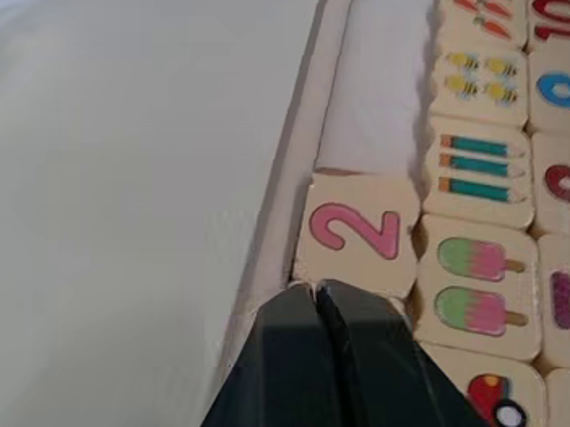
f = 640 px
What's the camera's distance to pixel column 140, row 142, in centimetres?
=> 17.6 centimetres.
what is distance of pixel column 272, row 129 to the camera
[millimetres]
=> 181 millimetres.
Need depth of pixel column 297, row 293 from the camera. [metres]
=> 0.096 metres.
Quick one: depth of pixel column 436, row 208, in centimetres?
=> 16.2 centimetres.
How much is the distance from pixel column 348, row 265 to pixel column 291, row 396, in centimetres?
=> 8.3 centimetres.
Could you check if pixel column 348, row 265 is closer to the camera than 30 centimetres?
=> Yes.
